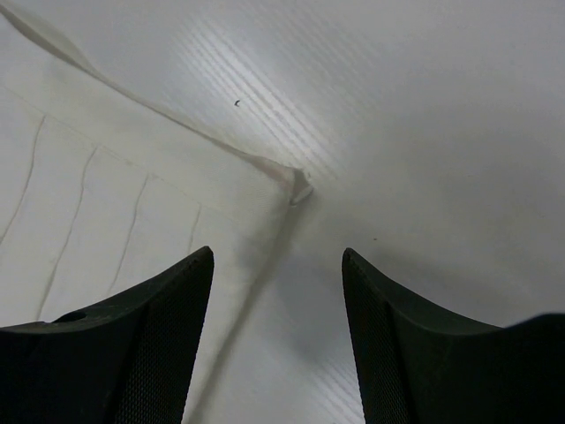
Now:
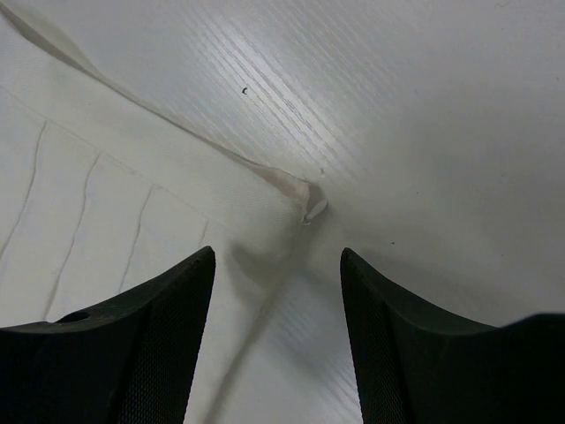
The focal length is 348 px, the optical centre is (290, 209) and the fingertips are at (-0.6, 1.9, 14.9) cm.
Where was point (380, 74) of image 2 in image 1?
[359, 88]
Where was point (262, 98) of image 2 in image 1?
[253, 110]
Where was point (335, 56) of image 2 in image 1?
[318, 72]
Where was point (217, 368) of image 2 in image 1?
[210, 347]
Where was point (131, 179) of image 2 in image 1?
[128, 170]
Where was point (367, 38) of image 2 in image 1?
[347, 56]
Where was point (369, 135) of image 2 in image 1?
[351, 142]
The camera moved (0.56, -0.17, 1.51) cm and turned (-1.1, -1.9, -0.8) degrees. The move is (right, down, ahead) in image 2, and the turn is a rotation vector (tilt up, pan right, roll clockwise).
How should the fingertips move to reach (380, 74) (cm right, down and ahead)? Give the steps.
Match in image 1: (359, 88)
Lens distortion: small
Corrected for the turn = (359, 88) rotated by (1.1, 1.9, 0.8) degrees = (373, 81)
Shift in x = 373 − 380 = -7 px, too small to triangulate
Depth by eye ≈ 14.3 cm
Right of the camera = (x − centre x) × depth / focal length = (380 − 290) × 14.3 / 348 = 3.7 cm
Down from the camera = (y − centre y) × depth / focal length = (74 − 209) × 14.3 / 348 = -5.5 cm
From the fingertips = (right, down, depth) − fingertips = (3.7, -5.5, 14.3) − (-0.6, 1.9, 14.9) = (4.3, -7.4, -0.6) cm
Between the fingers? no
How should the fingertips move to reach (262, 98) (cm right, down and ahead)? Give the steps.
Match in image 1: (253, 110)
Lens distortion: small
Corrected for the turn = (253, 110) rotated by (1.1, 1.9, 0.8) degrees = (266, 103)
Shift in y = 103 − 98 = 5 px, too small to triangulate
Depth by eye ≈ 15.8 cm
Right of the camera = (x − centre x) × depth / focal length = (262 − 290) × 15.8 / 348 = -1.3 cm
Down from the camera = (y − centre y) × depth / focal length = (98 − 209) × 15.8 / 348 = -5.0 cm
From the fingertips = (right, down, depth) − fingertips = (-1.3, -5.0, 15.8) − (-0.6, 1.9, 14.9) = (-0.7, -6.9, 0.9) cm
Between the fingers? no
